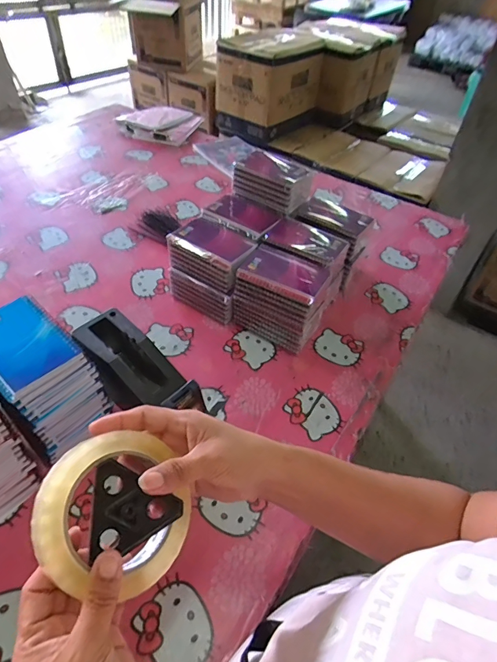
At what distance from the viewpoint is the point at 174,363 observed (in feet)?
2.163

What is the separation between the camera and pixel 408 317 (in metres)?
0.768

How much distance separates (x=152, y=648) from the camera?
0.415 meters

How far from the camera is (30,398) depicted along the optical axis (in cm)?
44.7

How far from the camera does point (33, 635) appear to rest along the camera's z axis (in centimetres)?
24.5

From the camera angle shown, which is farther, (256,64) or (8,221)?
(256,64)

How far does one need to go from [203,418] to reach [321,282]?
428mm

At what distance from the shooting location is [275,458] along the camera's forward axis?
31.8 centimetres

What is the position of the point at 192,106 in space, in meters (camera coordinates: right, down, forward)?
(-0.305, -1.212, 2.213)

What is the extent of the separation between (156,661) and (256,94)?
2.056 meters

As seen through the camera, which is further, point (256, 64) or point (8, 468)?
point (256, 64)

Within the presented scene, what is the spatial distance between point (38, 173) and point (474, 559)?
3.844 ft

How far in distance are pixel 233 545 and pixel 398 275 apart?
607mm

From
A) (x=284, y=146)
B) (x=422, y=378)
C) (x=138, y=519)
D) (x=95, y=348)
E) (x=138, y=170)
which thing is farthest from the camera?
(x=284, y=146)

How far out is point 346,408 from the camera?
622 millimetres

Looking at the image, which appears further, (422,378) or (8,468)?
(422,378)

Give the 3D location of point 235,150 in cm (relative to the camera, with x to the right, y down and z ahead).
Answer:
(-3.8, -52.0, 118.1)

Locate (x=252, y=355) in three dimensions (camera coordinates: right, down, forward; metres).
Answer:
(0.006, 0.040, 0.680)

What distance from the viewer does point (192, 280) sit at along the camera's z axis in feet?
2.337

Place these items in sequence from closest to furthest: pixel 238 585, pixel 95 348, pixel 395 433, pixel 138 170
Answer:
pixel 238 585 → pixel 95 348 → pixel 138 170 → pixel 395 433

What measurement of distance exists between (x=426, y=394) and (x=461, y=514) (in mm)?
1445

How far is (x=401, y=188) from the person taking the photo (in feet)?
5.874

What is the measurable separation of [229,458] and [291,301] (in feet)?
1.202
